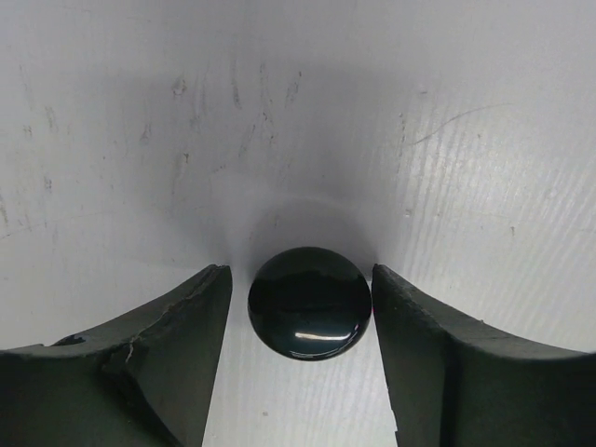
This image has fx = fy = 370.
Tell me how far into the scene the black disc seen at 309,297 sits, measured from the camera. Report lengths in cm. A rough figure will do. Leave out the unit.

14

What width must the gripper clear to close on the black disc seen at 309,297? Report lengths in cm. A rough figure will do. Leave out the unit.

5

